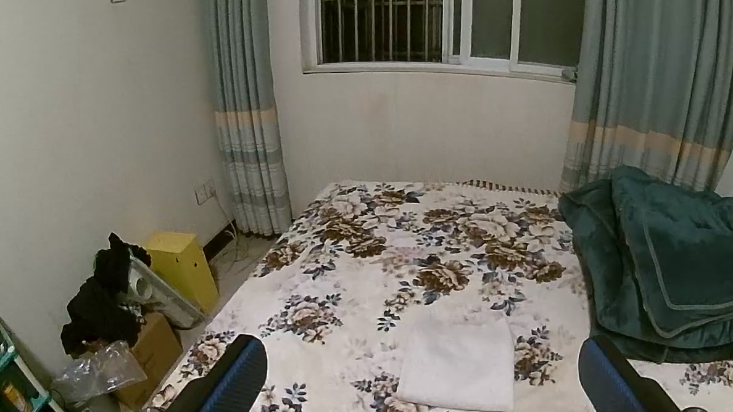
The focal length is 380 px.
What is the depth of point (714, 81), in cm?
120.3
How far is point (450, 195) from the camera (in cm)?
151.3
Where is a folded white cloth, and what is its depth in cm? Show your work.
Position in the image: (456, 366)
Edges: (402, 356), (514, 363)
Apparent size = sqrt((514 - 402)^2 + (363 - 356)^2) = 112 px
Real size ≈ 26.0 cm
Depth = focal length * real size / apparent size = 380 * 26.0 / 112 = 88.2 cm
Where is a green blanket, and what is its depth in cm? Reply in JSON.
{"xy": [690, 264], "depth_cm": 73.3}
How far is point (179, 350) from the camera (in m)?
1.321
